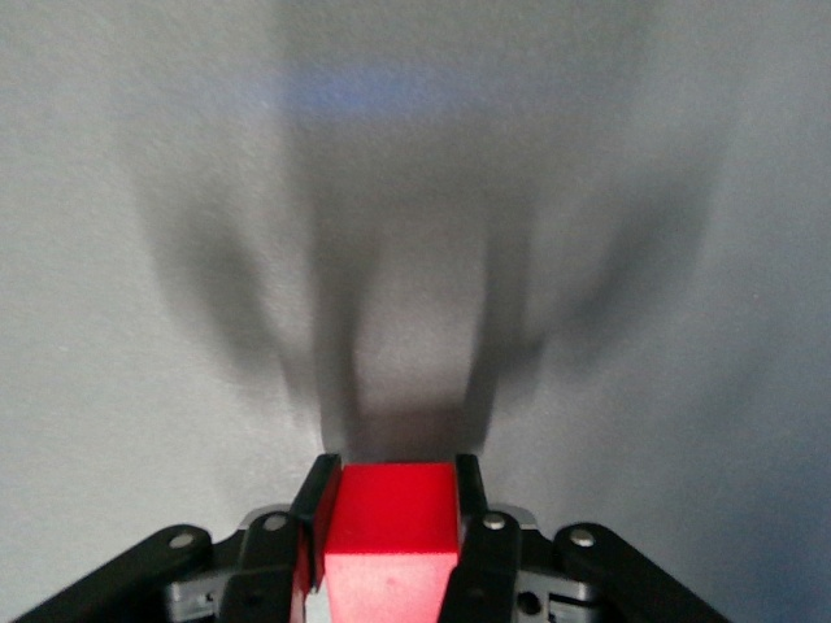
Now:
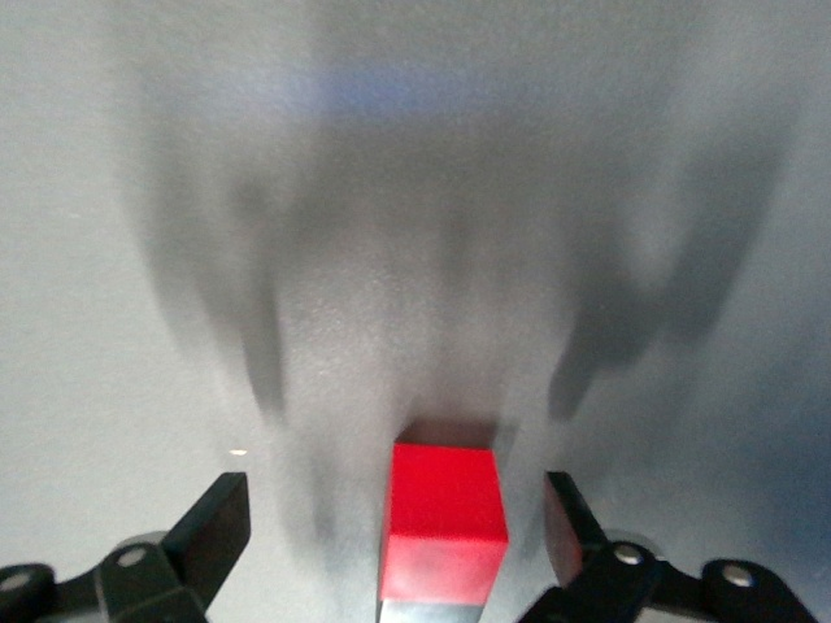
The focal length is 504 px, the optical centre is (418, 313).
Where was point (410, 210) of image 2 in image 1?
[376, 339]
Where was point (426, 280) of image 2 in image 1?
[390, 396]
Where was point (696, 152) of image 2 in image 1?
[619, 290]
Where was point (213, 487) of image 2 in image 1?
on the gripper
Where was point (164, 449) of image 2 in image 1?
hidden
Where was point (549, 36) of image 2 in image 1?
[493, 205]
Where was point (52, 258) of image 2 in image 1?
[40, 385]
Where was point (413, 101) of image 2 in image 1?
[378, 254]
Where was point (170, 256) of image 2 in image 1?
[154, 380]
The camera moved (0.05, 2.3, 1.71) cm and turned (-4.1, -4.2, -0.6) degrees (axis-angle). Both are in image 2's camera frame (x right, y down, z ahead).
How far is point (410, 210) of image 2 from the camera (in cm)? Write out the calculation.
In image 1: (376, 339)
Lens distortion: small
Corrected for the turn = (376, 339) rotated by (4.1, 4.2, 0.6) degrees = (413, 303)
Shift in y = 303 − 210 = 93 px
Pixels from centre = 303 − 313 = -10 px
Depth = (focal length × move down − pixels from centre × move ahead) / shift = (504 × 2.3 − (-10) × 1.71) / 93 = (1159.2 − (-17.1)) / 93 = 1176.3 / 93 = 12.6 cm
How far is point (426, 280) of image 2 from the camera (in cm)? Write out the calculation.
In image 1: (390, 396)
Lens distortion: small
Corrected for the turn = (390, 396) rotated by (4.1, 4.2, 0.6) degrees = (426, 359)
Shift in y = 359 − 280 = 79 px
Pixels from centre = 359 − 313 = 46 px
Depth = (focal length × move down − pixels from centre × move ahead) / shift = (504 × 2.3 − 46 × 1.71) / 79 = (1159.2 − 78.66) / 79 = 1080.54 / 79 = 13.7 cm
